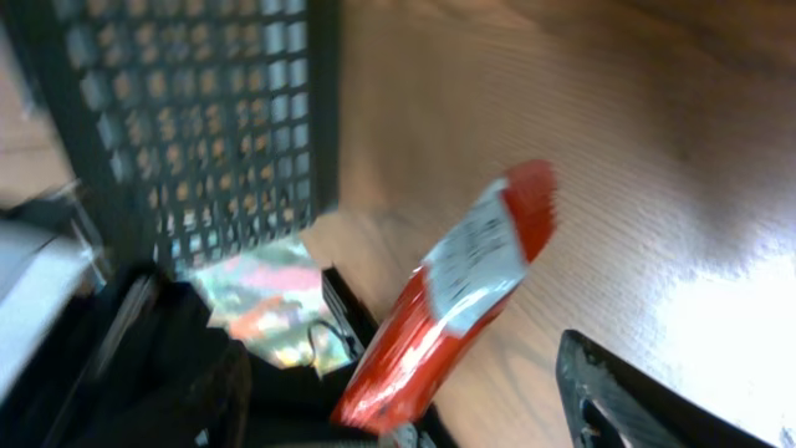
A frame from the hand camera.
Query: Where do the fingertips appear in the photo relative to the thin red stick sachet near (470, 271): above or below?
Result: Below.
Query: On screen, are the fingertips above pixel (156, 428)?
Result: Yes.
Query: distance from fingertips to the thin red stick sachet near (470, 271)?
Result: 31 millimetres.
